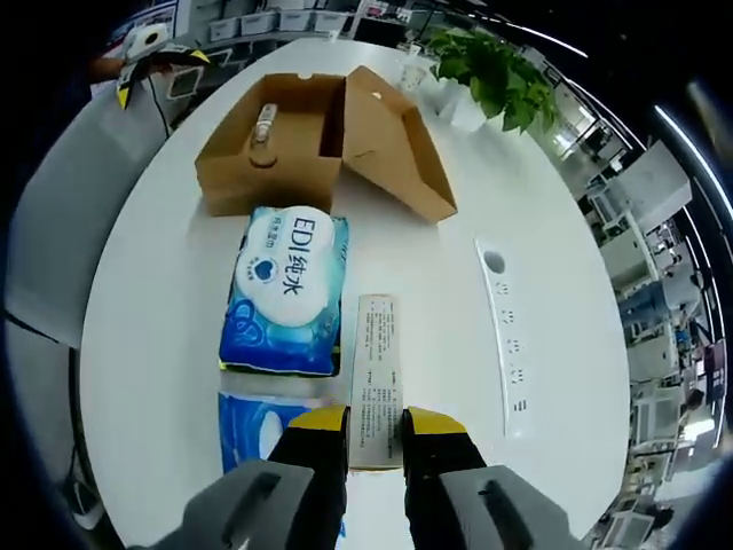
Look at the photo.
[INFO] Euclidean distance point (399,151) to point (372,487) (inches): 17.4
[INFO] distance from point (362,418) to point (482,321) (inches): 9.1
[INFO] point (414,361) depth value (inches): 9.6
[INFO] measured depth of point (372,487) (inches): 7.2
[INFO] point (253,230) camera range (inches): 6.9
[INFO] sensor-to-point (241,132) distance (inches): 10.1
